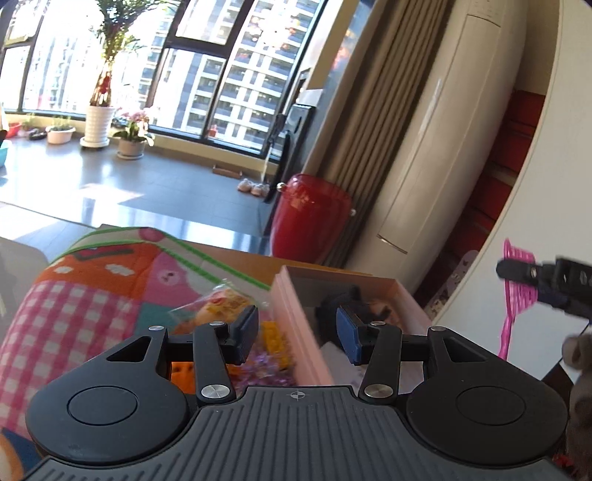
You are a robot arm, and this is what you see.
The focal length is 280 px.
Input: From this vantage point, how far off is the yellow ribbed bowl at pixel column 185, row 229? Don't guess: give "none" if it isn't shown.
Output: none
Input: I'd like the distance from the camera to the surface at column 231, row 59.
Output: 217cm
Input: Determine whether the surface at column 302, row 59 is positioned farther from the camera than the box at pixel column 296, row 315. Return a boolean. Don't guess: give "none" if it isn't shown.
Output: True
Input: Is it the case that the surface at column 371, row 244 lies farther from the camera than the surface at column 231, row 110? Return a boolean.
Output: False
